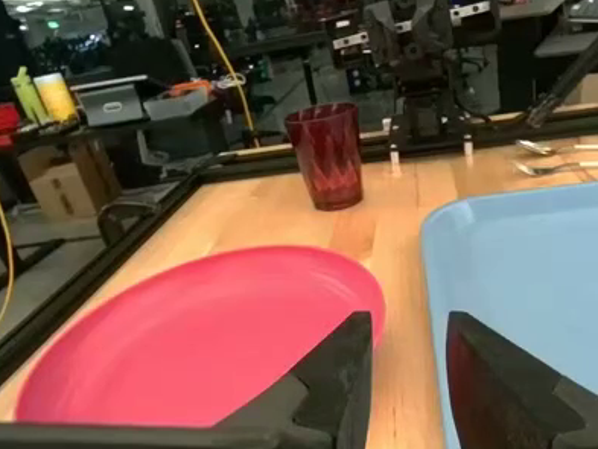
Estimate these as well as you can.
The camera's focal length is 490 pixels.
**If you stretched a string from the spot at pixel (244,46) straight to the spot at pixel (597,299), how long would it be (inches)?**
147.0 inches.

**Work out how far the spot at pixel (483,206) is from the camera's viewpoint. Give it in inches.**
19.3 inches.

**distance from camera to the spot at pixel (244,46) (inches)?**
148.2 inches.

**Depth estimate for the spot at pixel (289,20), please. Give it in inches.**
144.5 inches.

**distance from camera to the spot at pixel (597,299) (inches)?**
13.4 inches.

